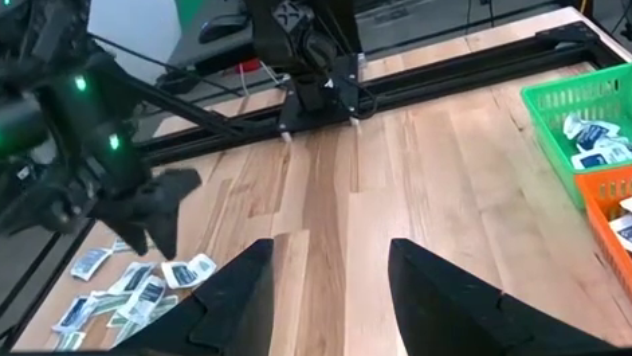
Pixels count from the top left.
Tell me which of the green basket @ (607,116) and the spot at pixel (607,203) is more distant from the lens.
the green basket @ (607,116)
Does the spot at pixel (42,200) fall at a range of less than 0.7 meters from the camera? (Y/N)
Y
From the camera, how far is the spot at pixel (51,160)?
approx. 34.9 centimeters
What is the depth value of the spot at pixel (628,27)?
approx. 165.1 centimeters
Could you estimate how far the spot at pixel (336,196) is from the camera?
approx. 52.2 centimeters
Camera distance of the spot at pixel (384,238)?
approx. 44.7 centimeters
